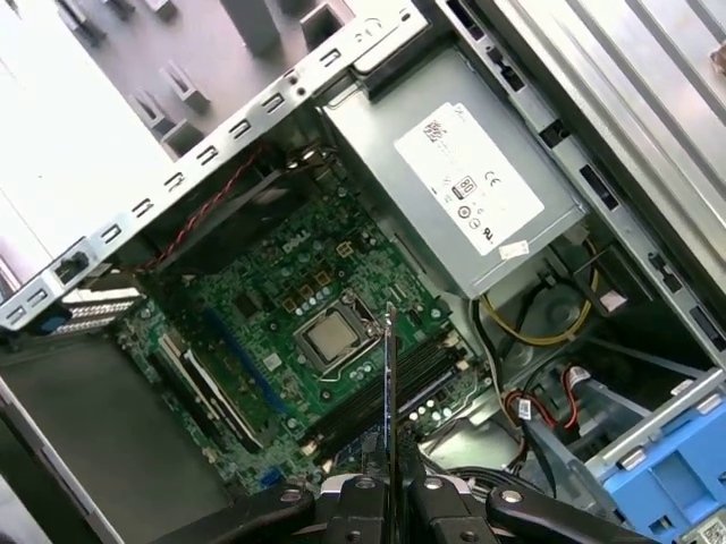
**Question:** pos of the white label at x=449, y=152 relative to cam, x right, y down, z forward, in millimetres
**Answer:** (48, -68, 242)

**Question:** In the camera's frame, with x right, y down, z forward, what is the (x, y, z) position of the CPU socket in millimetres?
**Answer:** (-14, 43, 381)

